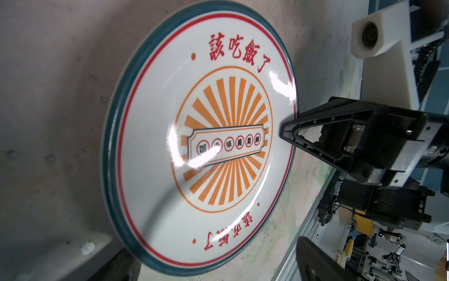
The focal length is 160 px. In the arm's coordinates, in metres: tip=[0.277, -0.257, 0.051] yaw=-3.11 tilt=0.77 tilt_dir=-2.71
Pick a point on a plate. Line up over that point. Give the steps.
Plate: pixel (197, 158)
Where the gripper would land: (196, 220)
Offset right in the picture ~ 0.003 m
Offset up in the picture ~ 0.041 m
Picture right, in the arm's axes = (cos(yaw), sin(yaw)) = (cos(-3.11), sin(-3.11)) = (-1.000, -0.032)
Picture up, in the arm's axes = (-sin(yaw), cos(yaw)) = (0.032, -1.000)
Move = offset right * picture right + offset up * picture up = 0.003 * (-1.000, -0.032) + 0.041 * (0.032, -1.000) = (-0.002, -0.041) m
Target = tip + move = (0.277, -0.257) + (-0.002, -0.041) = (0.275, -0.298) m
Length of the move = sqrt((-0.002)**2 + (-0.041)**2) = 0.041 m
Lined up already (within 0.02 m)? 0.041 >= 0.02, so no
